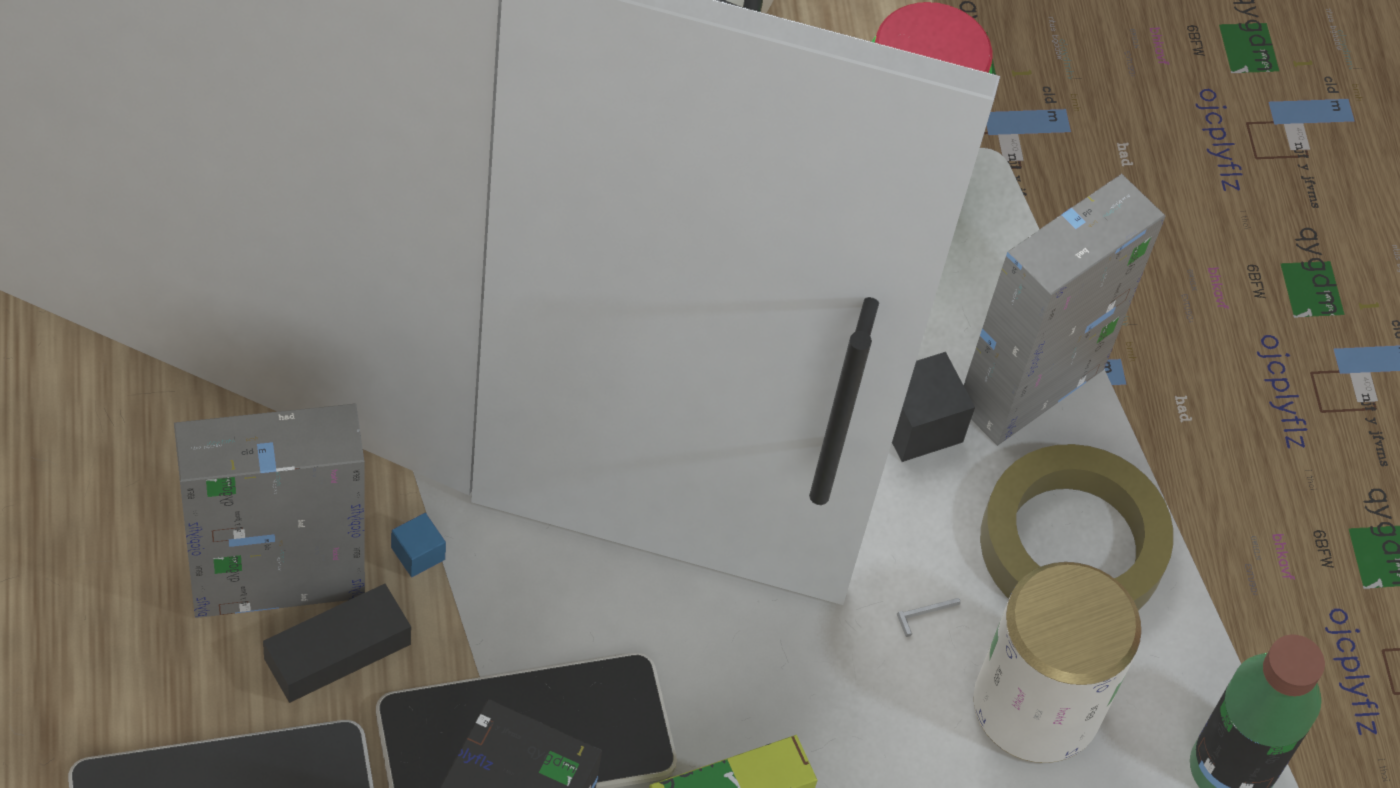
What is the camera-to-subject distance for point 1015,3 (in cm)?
317.4

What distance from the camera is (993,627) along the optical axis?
5.617 ft

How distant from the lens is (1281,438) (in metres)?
2.919

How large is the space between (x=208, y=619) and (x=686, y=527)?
274mm

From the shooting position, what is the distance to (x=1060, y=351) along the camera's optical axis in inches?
67.80

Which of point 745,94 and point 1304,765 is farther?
point 1304,765

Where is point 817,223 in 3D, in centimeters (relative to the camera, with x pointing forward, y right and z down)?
(140.5, 5.6, -8.1)

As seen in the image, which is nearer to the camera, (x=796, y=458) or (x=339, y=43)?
(x=339, y=43)

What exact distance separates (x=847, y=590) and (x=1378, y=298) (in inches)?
58.04

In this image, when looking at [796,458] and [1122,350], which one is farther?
[1122,350]

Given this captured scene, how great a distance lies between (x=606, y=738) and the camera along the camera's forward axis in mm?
1643

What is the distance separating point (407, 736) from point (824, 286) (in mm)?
377

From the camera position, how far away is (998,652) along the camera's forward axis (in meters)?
1.616

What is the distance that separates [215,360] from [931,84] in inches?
23.01

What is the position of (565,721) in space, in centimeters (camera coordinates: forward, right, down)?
(164.6, -7.5, 18.2)

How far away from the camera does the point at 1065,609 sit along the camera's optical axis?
1.597 metres

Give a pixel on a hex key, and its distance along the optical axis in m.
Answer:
[923, 611], 1.709 m

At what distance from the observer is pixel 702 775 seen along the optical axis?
1564 millimetres
